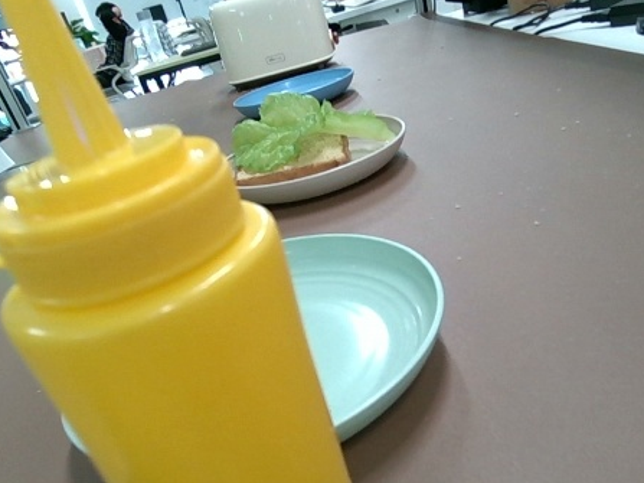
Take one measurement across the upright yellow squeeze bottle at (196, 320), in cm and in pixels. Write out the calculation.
True span ≈ 4.2 cm
Edge pixels: (32, 369), (293, 292)
Span in pixels = √((293 - 32)² + (369 - 292)²) = 272 px
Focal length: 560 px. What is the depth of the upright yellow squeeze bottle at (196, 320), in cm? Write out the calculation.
Distance = focal length × true span / span in pixels = 560 × 4.2 / 272 = 8.6 cm
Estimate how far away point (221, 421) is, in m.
0.088
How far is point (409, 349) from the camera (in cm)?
25.9
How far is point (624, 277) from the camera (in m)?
0.289
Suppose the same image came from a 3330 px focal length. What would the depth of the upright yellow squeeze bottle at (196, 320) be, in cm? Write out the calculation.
Distance = focal length × true span / span in pixels = 3330 × 4.2 / 272 = 51.4 cm
